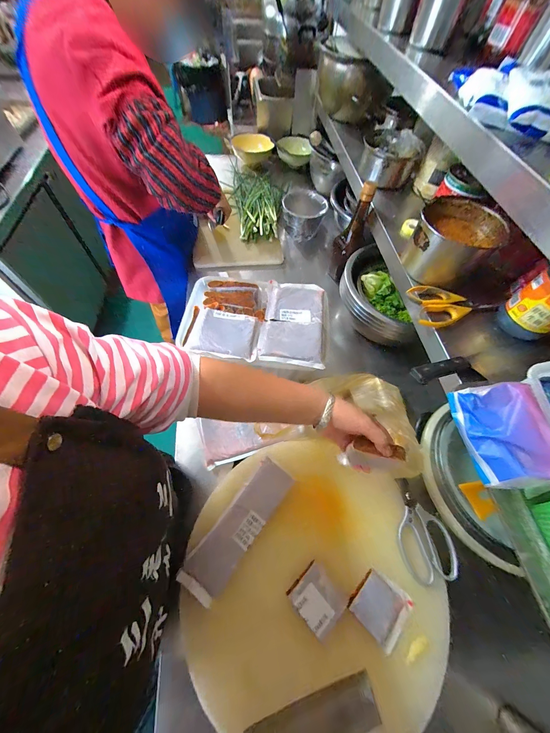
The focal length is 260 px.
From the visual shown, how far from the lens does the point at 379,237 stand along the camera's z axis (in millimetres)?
722

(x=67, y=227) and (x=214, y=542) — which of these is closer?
(x=214, y=542)

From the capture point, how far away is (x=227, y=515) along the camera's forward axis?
42.7 cm

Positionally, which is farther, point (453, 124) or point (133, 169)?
point (453, 124)

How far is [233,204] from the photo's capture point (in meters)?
1.05

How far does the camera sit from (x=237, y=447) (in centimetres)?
54.1

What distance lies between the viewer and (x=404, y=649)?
1.226ft

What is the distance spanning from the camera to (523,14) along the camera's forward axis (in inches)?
18.05

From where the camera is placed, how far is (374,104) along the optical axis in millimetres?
826

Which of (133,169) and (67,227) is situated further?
(67,227)

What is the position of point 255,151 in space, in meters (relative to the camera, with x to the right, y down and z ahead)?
(-0.085, -0.945, 1.120)

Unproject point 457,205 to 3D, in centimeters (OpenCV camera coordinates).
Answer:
(36.8, -32.5, 51.6)

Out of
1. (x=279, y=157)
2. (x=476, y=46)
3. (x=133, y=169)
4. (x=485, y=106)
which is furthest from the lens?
(x=279, y=157)

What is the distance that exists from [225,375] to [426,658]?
50.4cm

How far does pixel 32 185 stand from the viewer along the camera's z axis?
1278 mm

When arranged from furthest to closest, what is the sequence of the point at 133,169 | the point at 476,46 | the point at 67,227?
1. the point at 67,227
2. the point at 476,46
3. the point at 133,169

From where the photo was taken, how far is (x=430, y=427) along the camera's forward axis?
21.00 inches

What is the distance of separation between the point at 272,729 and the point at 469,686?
386 mm

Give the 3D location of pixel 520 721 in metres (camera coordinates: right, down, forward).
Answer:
(0.368, 0.533, 0.383)

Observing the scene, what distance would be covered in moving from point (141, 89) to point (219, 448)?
0.64m

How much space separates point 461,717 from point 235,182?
60.14 inches

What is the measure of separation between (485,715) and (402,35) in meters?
1.34

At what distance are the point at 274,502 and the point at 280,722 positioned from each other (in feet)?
0.78
